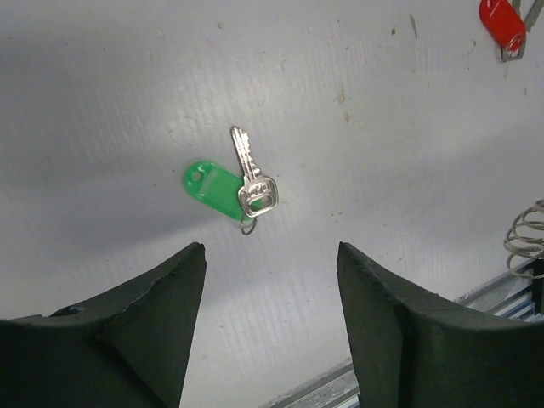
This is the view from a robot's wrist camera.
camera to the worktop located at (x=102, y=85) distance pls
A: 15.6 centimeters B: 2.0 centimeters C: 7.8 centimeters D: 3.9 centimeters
A
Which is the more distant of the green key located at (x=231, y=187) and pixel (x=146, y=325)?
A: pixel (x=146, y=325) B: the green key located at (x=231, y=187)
B
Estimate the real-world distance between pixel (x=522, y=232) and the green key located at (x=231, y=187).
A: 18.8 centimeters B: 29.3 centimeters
B
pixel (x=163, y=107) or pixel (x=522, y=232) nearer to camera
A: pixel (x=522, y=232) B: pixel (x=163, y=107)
B
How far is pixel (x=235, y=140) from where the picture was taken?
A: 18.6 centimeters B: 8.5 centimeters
A
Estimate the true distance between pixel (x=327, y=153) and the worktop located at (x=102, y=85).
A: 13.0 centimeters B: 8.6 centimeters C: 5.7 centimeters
A
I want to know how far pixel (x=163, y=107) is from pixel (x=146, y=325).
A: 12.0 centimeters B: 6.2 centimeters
A
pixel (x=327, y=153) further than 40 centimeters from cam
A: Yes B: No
B
